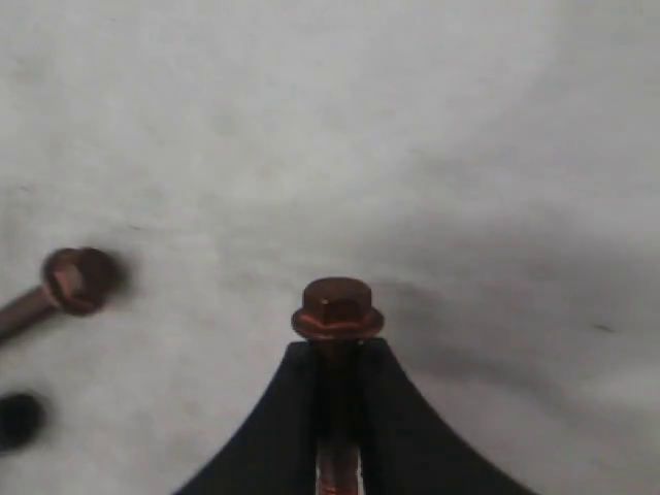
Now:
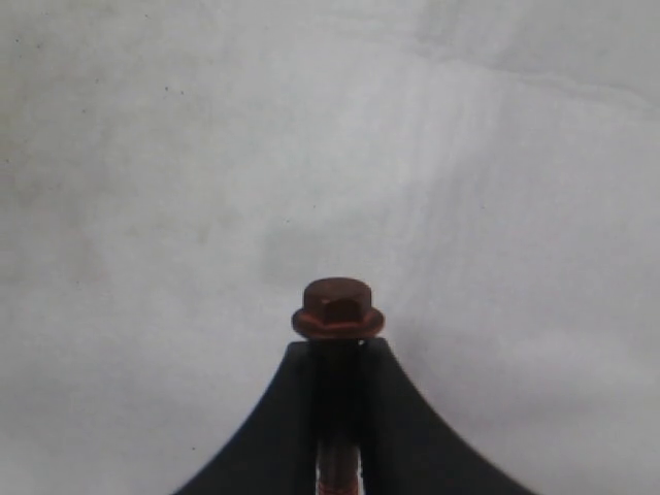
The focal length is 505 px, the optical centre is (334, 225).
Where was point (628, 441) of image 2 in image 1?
out of view
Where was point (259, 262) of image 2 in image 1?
out of view
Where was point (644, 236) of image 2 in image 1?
out of view
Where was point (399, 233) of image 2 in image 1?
out of view
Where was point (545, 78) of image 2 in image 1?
out of view
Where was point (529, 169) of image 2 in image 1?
out of view
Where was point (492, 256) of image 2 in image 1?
out of view
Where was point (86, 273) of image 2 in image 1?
out of view
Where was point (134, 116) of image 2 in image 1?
hidden
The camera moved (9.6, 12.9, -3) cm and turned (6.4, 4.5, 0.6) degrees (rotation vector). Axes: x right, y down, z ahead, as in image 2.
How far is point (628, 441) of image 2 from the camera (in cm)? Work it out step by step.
In image 1: out of view, so can't triangulate
Depth ≈ 20.8 cm
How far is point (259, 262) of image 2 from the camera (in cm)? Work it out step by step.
In image 1: out of view, so can't triangulate
Depth ≈ 19.6 cm
